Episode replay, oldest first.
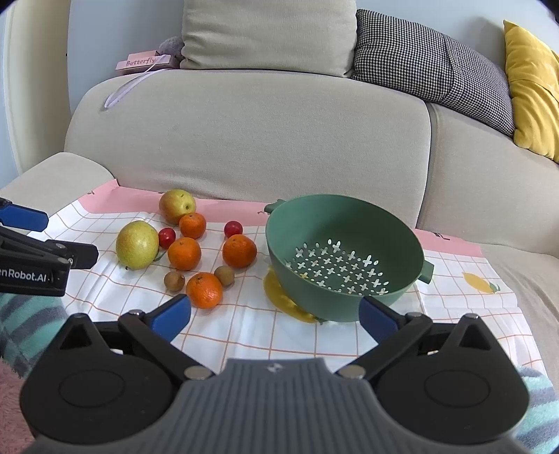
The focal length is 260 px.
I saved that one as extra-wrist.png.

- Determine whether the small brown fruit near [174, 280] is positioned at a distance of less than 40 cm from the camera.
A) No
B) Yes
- B
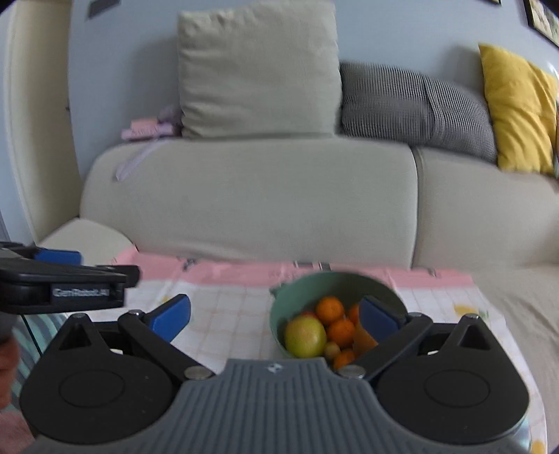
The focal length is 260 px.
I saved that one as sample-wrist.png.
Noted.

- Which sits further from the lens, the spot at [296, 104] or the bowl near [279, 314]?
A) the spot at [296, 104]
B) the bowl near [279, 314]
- A
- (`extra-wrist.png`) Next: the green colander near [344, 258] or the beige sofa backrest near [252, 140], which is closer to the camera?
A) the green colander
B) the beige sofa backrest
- A
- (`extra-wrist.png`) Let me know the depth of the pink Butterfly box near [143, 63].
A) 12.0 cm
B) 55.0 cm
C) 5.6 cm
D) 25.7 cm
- B
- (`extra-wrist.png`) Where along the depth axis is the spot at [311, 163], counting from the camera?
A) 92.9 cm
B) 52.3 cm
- B
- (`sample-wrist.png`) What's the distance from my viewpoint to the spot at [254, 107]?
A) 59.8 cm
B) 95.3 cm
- A
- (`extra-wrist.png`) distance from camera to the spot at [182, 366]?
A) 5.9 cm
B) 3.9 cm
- A
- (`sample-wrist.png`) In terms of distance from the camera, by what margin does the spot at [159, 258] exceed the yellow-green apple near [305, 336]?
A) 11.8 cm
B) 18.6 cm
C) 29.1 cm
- C
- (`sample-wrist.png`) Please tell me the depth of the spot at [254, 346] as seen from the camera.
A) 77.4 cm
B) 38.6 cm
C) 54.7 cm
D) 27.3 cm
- B
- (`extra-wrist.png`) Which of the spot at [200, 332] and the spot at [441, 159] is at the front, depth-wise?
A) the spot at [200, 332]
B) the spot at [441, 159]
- A
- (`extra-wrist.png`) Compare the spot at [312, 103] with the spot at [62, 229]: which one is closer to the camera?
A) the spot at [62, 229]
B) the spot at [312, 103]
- A
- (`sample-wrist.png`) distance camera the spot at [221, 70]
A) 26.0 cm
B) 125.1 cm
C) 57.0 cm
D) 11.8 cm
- C
